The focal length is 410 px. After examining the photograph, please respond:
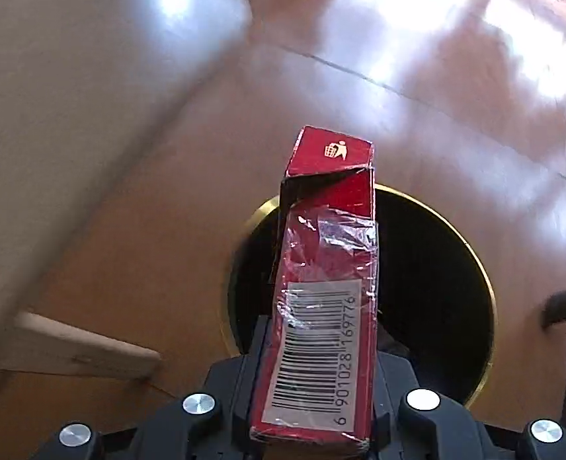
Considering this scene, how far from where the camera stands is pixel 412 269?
16.89 inches

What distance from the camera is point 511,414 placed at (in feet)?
1.679

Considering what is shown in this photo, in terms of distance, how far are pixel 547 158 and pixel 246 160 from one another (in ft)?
2.510

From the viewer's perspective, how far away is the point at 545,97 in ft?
3.469

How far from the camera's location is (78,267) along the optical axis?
56.0 cm

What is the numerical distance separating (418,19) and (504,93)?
0.403m

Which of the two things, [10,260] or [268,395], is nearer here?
[268,395]

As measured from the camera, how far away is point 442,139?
83.2cm

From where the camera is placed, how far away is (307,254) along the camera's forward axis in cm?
9.8

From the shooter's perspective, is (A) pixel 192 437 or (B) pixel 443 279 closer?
(A) pixel 192 437

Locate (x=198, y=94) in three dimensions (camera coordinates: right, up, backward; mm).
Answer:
(-37, 58, -165)

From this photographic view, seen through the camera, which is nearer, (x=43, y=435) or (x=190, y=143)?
(x=43, y=435)

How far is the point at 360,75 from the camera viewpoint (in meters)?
0.917

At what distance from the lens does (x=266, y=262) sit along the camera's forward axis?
1.275 feet

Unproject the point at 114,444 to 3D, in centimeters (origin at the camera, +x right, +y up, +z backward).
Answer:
(-3.5, -4.4, -7.0)

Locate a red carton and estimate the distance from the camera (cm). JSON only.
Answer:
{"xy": [327, 286], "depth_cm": 9.2}

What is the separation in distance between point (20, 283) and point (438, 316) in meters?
0.401

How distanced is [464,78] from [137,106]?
1.093m
